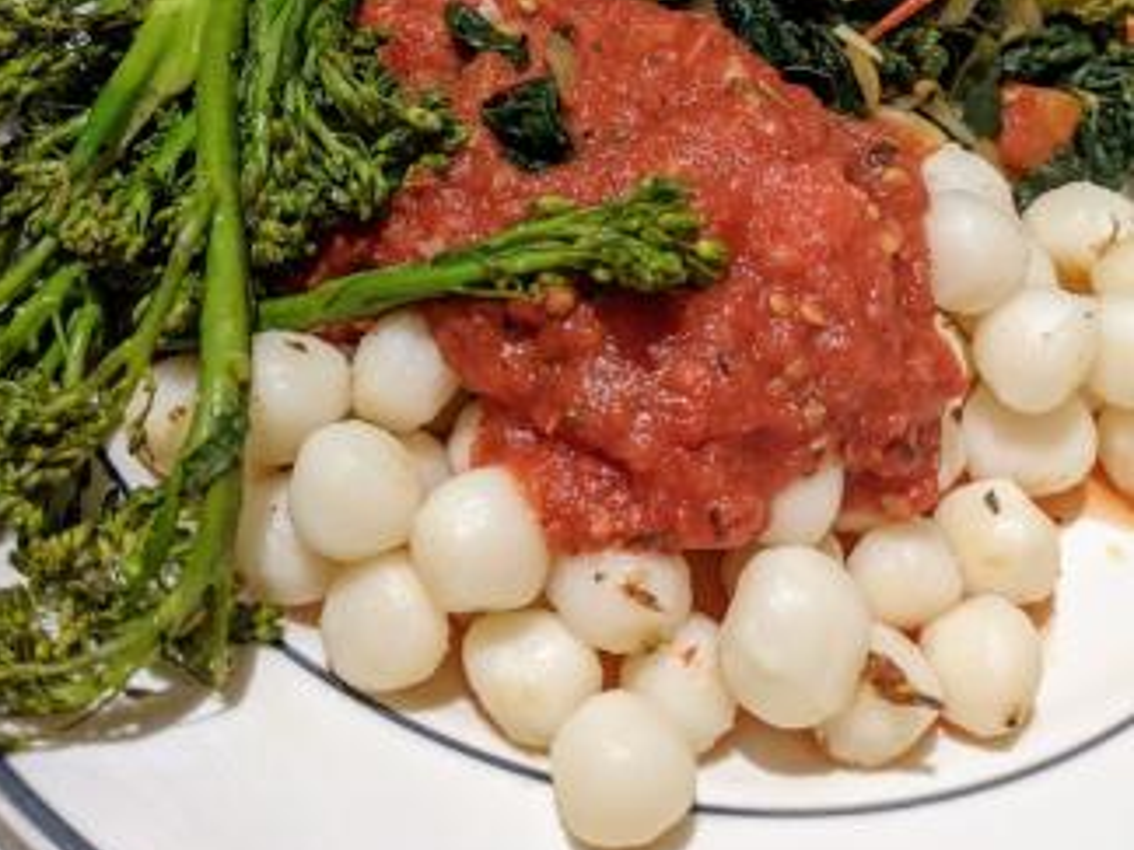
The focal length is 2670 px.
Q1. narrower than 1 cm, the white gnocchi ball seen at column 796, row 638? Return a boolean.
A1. False

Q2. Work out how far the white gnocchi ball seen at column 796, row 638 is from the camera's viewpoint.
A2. It's roughly 45.7 cm from the lens.

